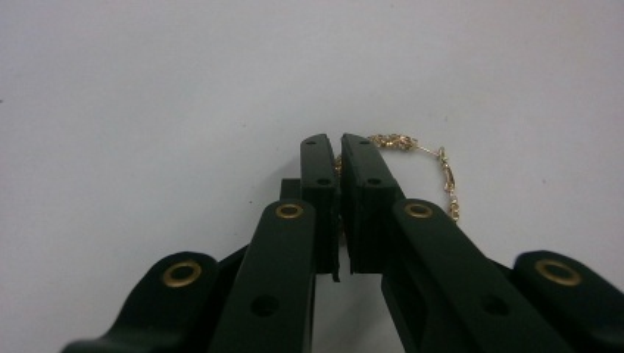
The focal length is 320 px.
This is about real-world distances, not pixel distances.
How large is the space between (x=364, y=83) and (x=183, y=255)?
100 mm

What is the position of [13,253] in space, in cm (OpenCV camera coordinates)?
(-10.9, 2.8, 11.6)

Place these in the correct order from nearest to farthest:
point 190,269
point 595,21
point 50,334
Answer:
point 190,269, point 50,334, point 595,21

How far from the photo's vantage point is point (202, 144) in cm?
12.8

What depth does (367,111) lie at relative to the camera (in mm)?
128

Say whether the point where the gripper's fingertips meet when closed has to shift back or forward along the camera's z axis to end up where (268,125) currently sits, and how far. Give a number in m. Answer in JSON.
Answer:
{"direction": "forward", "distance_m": 0.021}

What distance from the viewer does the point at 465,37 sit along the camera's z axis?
0.457 feet

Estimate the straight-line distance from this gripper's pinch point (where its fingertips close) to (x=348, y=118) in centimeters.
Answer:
2.9

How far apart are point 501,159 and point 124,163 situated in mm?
144

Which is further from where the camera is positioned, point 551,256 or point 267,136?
point 267,136

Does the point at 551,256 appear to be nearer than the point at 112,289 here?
Yes

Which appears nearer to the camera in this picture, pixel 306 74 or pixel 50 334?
pixel 50 334

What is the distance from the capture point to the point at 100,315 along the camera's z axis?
4.12 inches

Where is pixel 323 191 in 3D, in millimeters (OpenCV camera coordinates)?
(3, 4, 80)

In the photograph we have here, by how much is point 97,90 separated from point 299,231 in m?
0.13

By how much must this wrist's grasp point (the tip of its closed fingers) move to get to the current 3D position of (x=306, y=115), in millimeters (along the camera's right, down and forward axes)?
(-7, -20, 22)

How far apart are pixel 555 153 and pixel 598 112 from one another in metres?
0.03

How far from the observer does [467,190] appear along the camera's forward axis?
111 millimetres

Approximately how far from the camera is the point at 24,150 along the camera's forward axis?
0.442ft

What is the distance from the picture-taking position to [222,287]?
0.06 meters

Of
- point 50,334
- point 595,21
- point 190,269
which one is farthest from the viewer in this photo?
point 595,21

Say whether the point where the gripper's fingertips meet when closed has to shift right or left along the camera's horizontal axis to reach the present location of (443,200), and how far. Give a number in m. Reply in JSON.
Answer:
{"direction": "right", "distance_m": 0.041}

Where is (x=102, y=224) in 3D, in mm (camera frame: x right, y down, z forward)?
(-78, 18, 118)

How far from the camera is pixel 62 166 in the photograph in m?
0.13

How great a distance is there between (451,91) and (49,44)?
19.4cm

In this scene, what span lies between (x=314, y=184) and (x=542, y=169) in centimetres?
8.7

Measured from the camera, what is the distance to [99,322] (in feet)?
0.34
